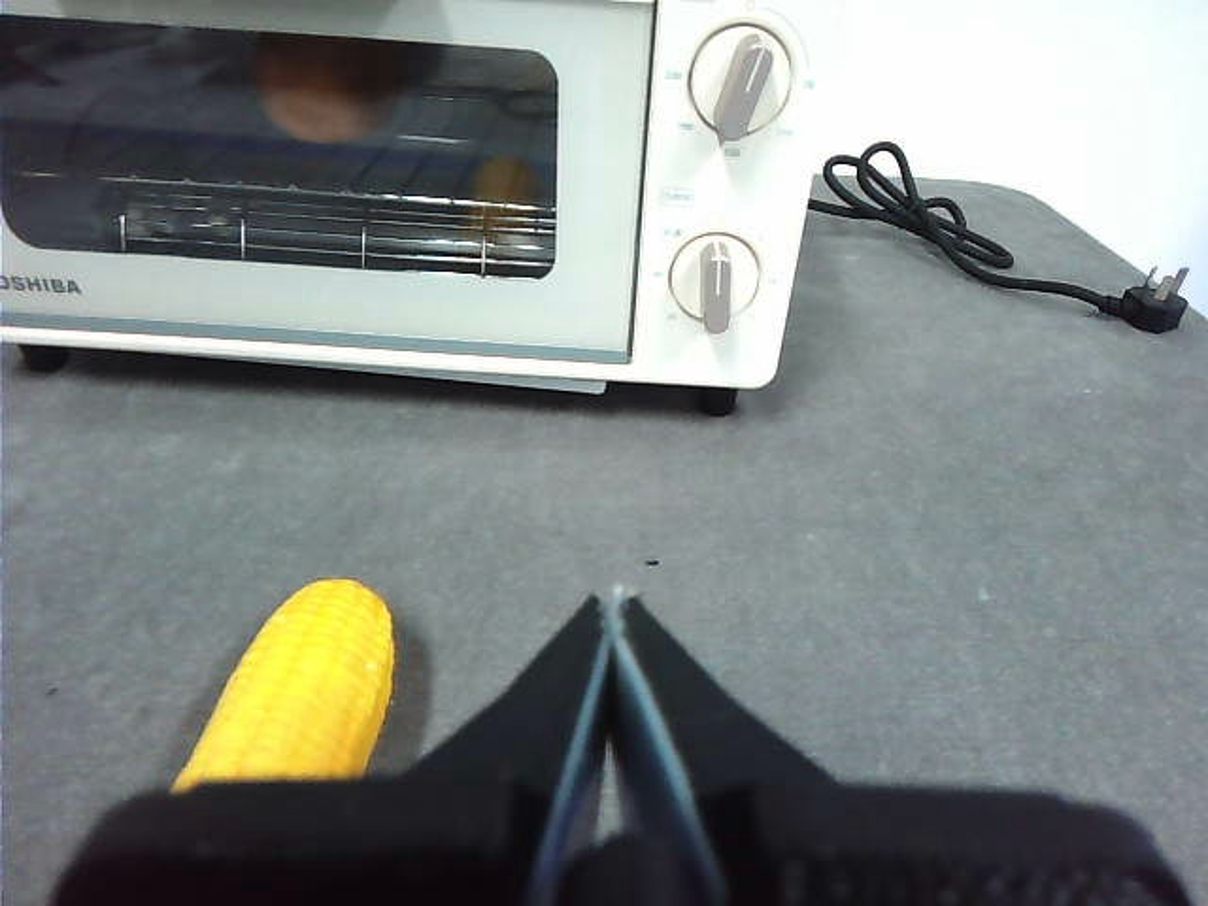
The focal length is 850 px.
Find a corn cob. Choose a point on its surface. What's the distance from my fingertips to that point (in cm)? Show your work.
Where the fingertips would meet: pixel (618, 614), depth ≈ 13.4 cm
Corn cob: pixel (302, 689), depth ≈ 20.6 cm
Forward = object depth − fingertip depth = 20.6 − 13.4 = 7.2 cm
Right of the fingertips ≈ -7.6 cm
Down from the fingertips ≈ 3.2 cm
Distance = √(forward² + right² + down²) = √(7.2² + (-7.6)² + 3.2²) = 10.9 cm
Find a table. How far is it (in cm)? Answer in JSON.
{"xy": [906, 491], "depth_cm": 36.7}
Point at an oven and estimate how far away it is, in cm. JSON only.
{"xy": [608, 229], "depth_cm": 33.9}
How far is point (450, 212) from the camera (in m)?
0.340
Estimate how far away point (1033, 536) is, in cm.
34.8
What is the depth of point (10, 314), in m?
0.362
